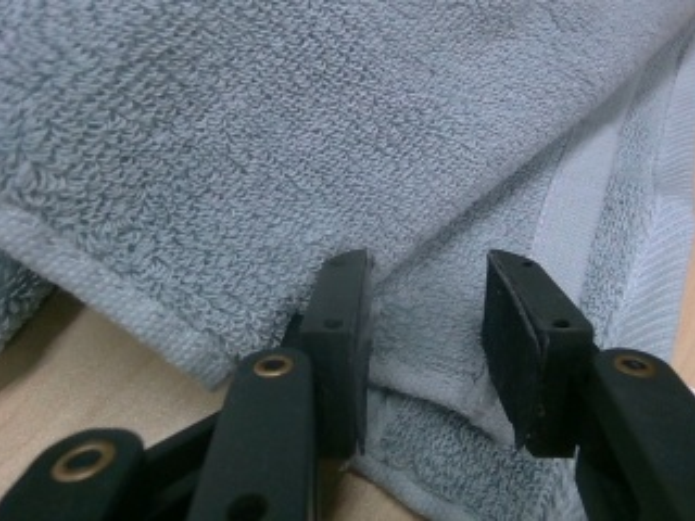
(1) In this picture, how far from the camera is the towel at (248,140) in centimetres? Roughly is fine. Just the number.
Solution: 10
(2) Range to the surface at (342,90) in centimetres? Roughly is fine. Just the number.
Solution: 11
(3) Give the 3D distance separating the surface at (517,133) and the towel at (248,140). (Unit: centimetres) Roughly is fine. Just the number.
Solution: 8
